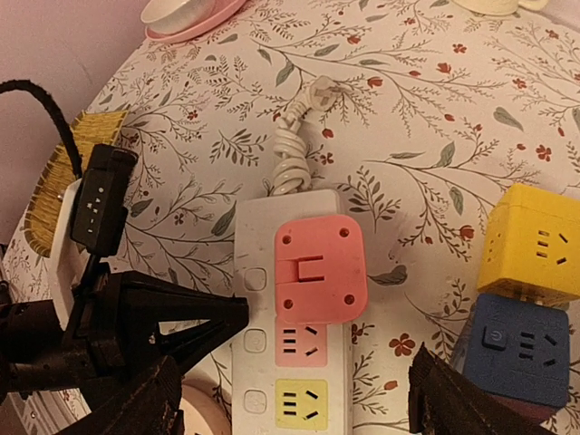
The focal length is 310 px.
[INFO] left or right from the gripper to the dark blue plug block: Right
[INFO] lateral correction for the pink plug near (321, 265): Right
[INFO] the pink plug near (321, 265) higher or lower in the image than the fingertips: Higher
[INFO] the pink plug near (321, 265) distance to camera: 7.1 in
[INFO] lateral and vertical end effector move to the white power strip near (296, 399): Right by 0.1 in / down by 3.5 in
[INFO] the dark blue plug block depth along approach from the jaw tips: 0.5 in
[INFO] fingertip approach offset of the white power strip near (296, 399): 1.7 in
